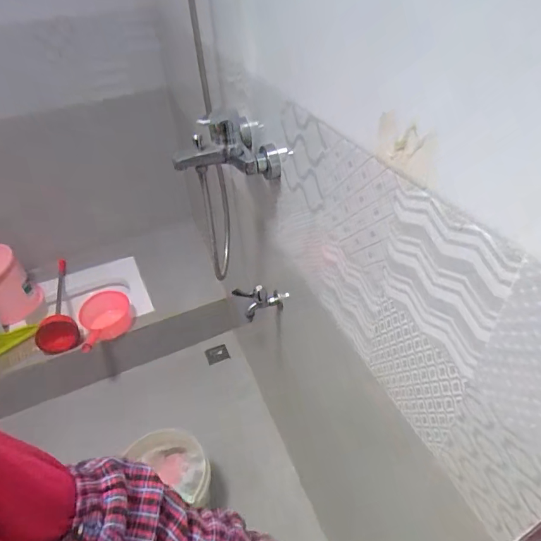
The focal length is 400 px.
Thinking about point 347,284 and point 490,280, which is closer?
point 490,280

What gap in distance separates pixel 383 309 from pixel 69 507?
37.6cm

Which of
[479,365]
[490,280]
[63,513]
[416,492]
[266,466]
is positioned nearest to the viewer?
[63,513]

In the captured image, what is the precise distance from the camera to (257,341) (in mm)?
1685

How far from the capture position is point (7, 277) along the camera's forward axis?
1.473 meters

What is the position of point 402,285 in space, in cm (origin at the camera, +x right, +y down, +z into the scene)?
(14.7, 1.7, 45.0)

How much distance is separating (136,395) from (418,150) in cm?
157.7

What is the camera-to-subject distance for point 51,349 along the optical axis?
1.428 metres

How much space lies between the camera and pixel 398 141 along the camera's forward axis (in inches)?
14.90

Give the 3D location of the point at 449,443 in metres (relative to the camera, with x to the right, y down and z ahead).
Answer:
(0.200, 0.194, 0.452)

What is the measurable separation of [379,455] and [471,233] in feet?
4.586

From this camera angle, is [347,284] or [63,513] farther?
[347,284]

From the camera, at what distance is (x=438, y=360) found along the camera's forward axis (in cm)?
42.6

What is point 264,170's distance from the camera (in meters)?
0.707

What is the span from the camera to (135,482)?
358 mm

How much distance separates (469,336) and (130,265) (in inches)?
65.02

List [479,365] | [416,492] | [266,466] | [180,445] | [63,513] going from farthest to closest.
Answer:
[266,466] > [416,492] > [180,445] > [479,365] > [63,513]

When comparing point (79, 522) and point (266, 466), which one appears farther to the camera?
point (266, 466)

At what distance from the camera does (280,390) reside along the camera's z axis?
1.658 meters

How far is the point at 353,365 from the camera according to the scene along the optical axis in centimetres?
159.0

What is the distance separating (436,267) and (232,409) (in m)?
1.457

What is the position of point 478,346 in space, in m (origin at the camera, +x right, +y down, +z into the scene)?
(0.187, 0.068, 0.362)

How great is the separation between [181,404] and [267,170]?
1.265 m
